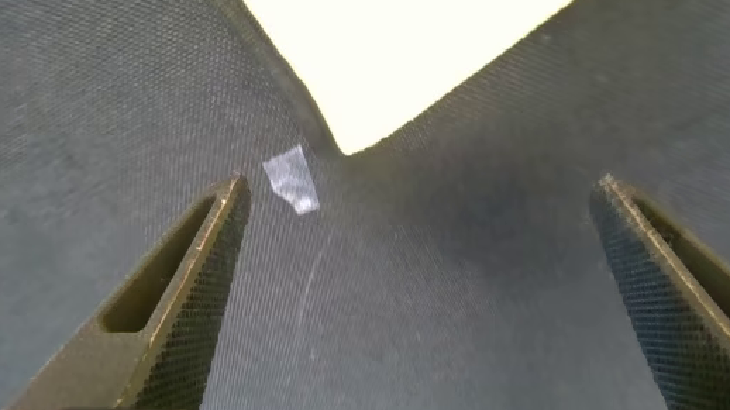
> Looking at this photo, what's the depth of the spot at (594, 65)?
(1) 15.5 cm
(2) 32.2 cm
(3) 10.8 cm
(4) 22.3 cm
(1)
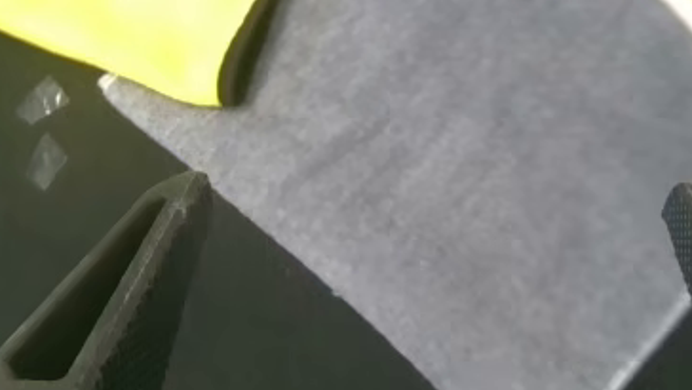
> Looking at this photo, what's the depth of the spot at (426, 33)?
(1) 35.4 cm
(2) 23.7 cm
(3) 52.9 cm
(1)
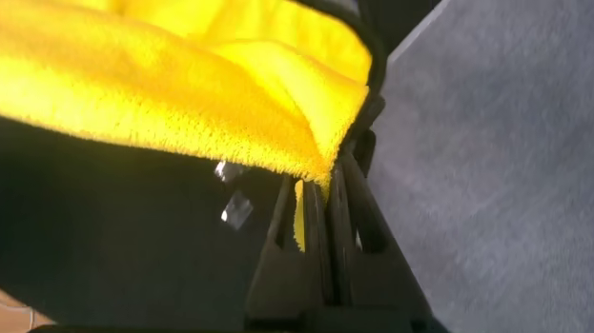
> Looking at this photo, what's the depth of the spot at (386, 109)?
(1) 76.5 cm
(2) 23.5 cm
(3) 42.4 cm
(2)
